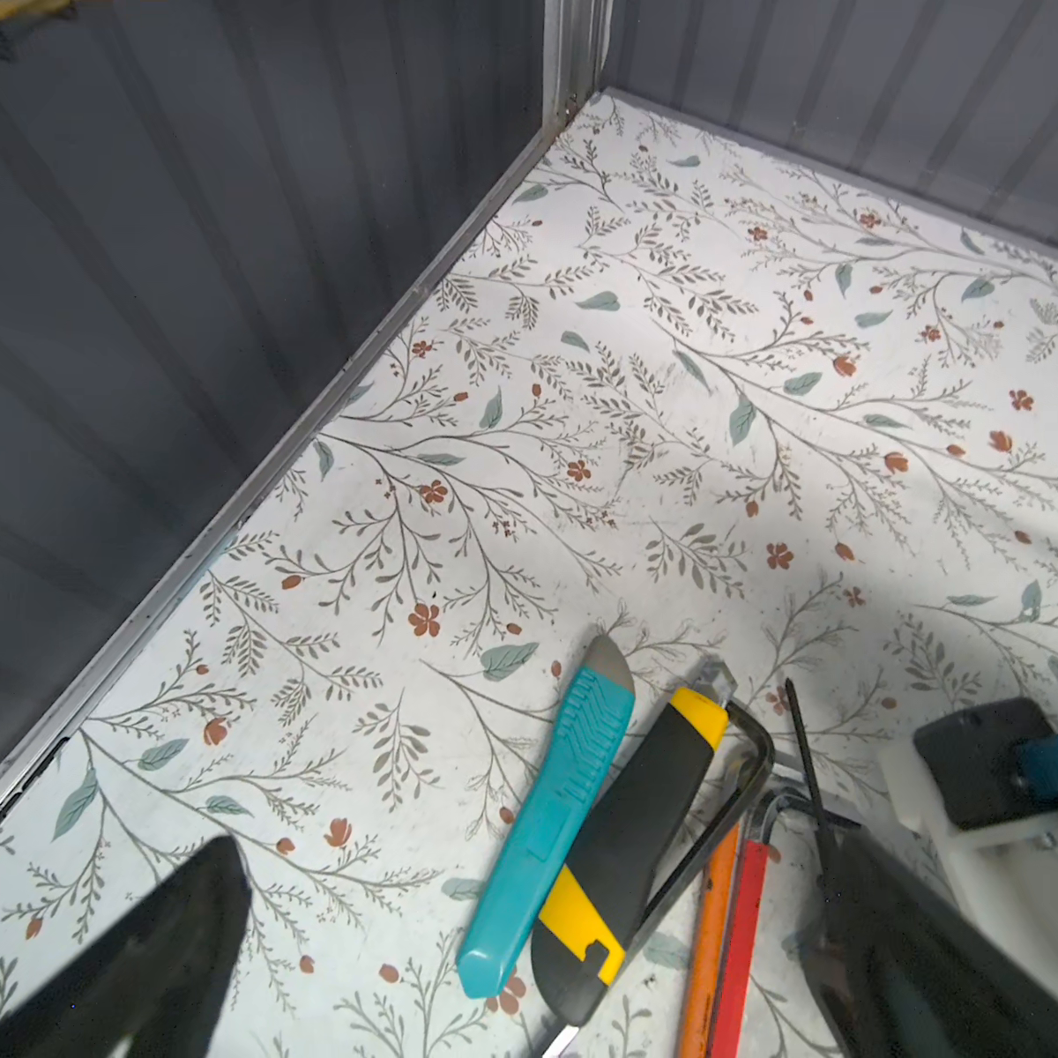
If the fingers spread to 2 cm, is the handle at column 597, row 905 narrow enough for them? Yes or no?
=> No
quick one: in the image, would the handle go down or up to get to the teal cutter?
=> Up
